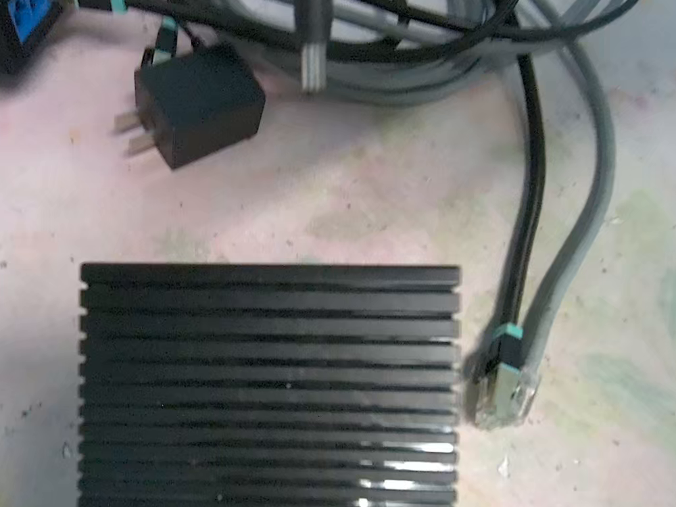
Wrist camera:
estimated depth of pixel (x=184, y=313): 7 centimeters.
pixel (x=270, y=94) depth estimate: 26 centimeters.
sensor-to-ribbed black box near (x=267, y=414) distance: 7 centimeters.
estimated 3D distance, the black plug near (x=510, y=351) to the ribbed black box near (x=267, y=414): 15 centimeters.
